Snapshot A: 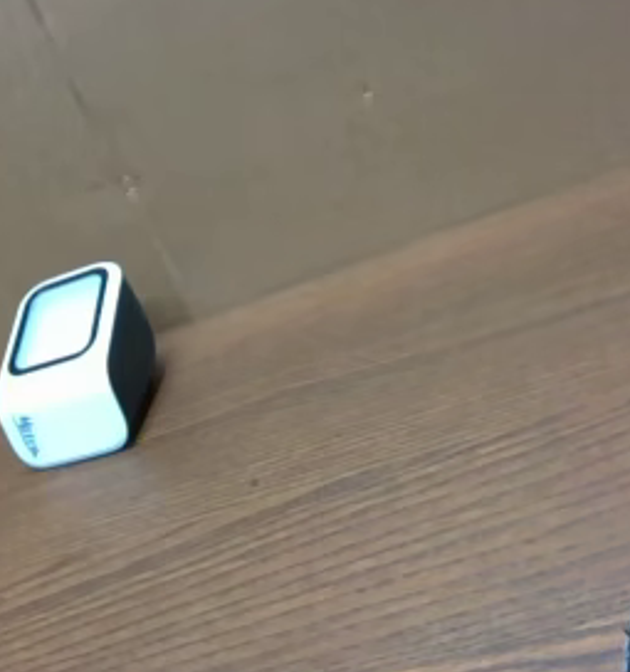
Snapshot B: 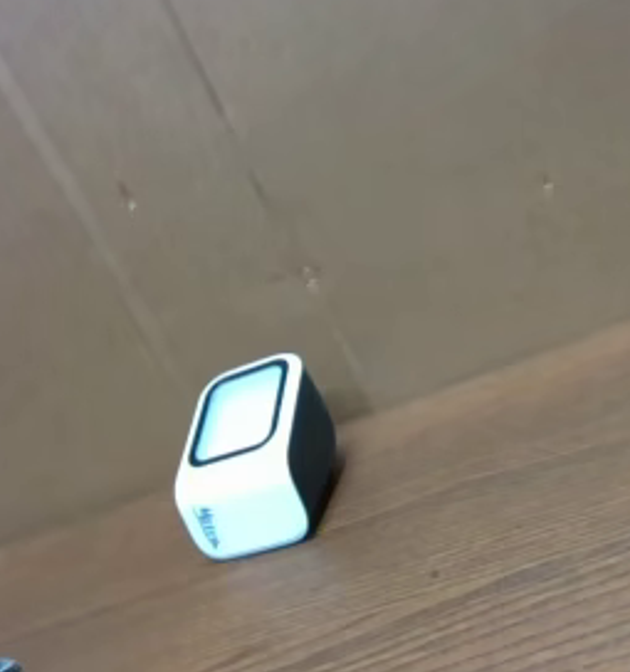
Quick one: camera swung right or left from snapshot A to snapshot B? left
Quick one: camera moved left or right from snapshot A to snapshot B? left
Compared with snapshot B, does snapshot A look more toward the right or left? right
